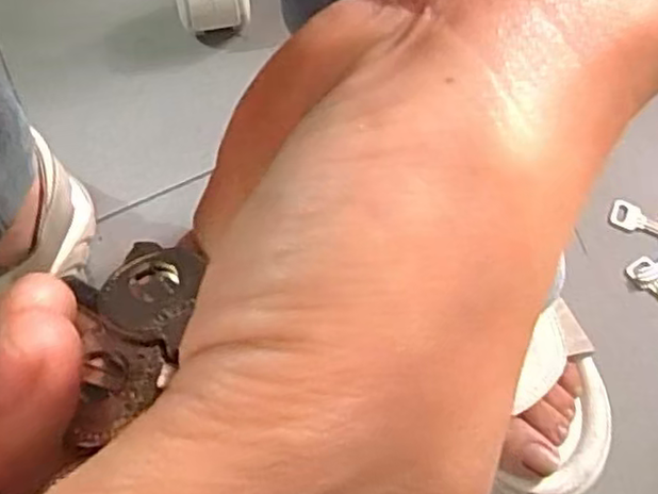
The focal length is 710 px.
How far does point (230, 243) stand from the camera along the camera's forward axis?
0.289 ft

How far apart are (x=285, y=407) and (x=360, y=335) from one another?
0.011 meters

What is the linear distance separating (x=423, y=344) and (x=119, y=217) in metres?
0.391

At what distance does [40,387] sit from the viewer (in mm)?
98

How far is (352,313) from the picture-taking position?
0.256ft

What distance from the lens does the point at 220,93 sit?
48.3cm

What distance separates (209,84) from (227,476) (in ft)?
1.438

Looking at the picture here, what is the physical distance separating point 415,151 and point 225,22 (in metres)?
0.432

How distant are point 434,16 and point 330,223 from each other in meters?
0.033

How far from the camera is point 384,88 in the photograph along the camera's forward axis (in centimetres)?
8.6

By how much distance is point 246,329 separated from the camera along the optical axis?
0.267 feet

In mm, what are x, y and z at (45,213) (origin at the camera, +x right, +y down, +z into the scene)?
(-135, -18, 347)

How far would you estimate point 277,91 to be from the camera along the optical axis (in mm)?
108

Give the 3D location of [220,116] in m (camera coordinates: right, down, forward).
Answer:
(-0.072, -0.090, 0.473)

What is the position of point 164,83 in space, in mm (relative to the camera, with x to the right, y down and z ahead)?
(-114, -116, 488)

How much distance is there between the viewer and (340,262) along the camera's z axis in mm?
78

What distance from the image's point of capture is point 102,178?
1.493 ft
